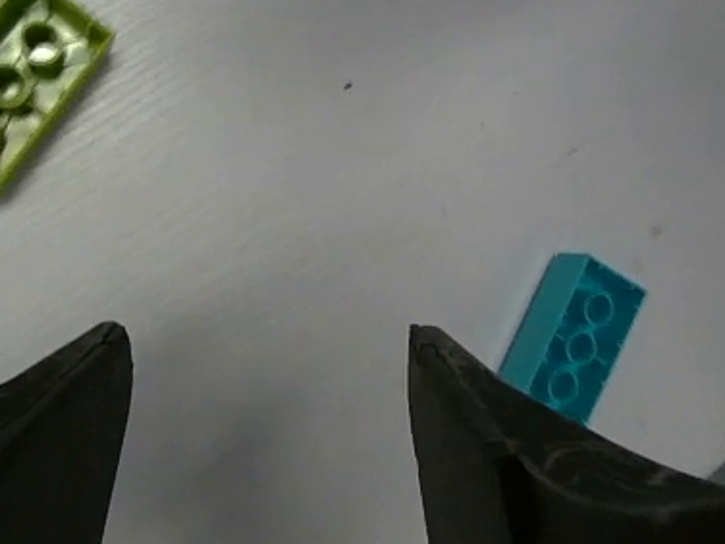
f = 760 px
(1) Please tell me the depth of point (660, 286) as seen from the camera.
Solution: Looks like 338 millimetres.
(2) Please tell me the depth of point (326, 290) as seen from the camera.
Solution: Looks like 281 millimetres.
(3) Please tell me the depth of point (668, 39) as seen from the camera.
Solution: Looks like 334 millimetres.
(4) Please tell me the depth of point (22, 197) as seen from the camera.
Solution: Looks like 239 millimetres.
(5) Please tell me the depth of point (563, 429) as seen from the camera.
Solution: Looks like 95 millimetres.
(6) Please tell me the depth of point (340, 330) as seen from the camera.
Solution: Looks like 284 millimetres.
